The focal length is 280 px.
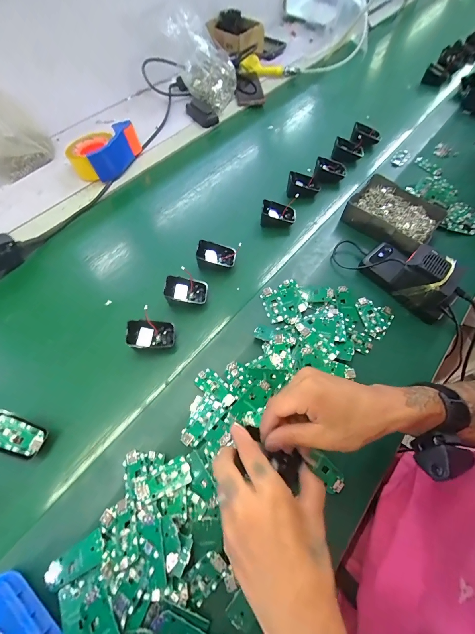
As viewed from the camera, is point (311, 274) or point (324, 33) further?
point (324, 33)

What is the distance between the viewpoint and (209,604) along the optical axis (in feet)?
0.985

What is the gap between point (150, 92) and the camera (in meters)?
0.781

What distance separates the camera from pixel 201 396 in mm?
393

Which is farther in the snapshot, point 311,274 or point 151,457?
point 311,274

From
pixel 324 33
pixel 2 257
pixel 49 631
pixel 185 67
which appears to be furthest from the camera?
pixel 324 33

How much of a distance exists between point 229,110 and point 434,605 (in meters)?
1.006

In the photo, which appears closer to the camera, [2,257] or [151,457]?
[151,457]

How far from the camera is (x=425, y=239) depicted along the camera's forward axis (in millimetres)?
521

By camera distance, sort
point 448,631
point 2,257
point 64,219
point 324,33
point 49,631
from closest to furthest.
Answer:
point 448,631
point 49,631
point 2,257
point 64,219
point 324,33

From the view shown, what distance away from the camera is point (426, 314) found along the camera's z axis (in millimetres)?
459

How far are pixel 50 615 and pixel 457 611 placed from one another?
39.7cm

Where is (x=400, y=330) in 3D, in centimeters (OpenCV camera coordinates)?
(27.9, 2.4, 48.3)

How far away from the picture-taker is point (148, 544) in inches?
11.70

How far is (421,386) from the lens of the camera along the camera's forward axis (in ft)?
1.015

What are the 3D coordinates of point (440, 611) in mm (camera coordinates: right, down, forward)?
(198, 287, 274)

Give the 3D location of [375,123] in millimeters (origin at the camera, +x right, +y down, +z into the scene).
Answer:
(716, -998, 1455)

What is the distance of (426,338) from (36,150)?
0.892 metres

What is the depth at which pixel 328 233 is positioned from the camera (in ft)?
1.801

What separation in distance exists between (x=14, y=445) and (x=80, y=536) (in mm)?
139

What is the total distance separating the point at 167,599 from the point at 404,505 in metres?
0.314

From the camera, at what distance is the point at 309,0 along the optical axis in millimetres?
1031

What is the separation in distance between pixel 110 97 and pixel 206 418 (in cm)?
108.4
